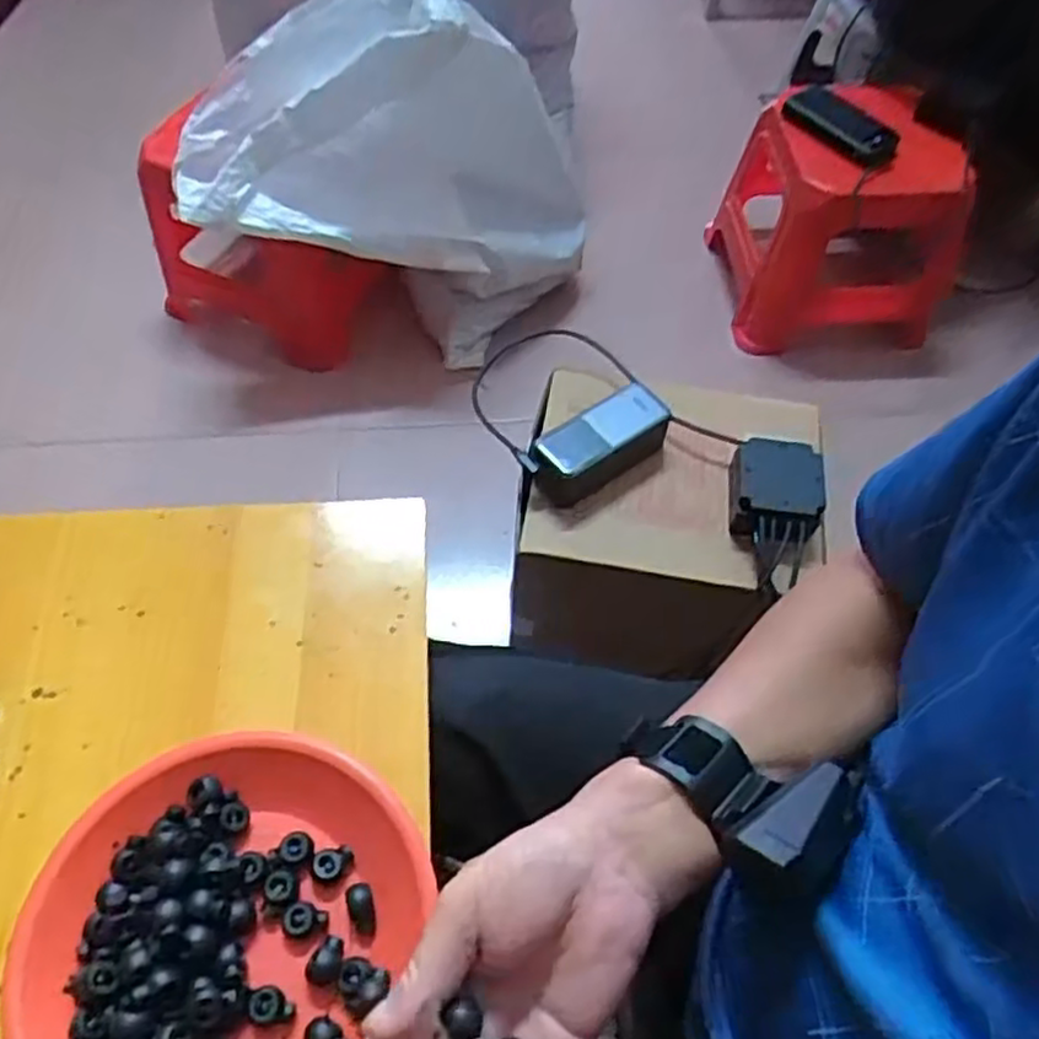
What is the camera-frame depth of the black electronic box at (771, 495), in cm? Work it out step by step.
Edges: (781, 440), (781, 541)
Real size across the line of sight: about 9.3 cm
Size in the image = 541 - 440 = 101 px
Focal length: about 840 px
Distance from the camera = focal length * real size / size in the image = 840 * 9.3 / 101 = 77.3 cm
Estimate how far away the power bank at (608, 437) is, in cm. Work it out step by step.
Edges: (535, 485), (666, 406)
Real size across the line of sight: about 14.6 cm
Size in the image = sqrt((666 - 535)^2 + (485 - 406)^2) = 153 px
Distance from the camera = focal length * real size / size in the image = 840 * 14.6 / 153 = 80.2 cm
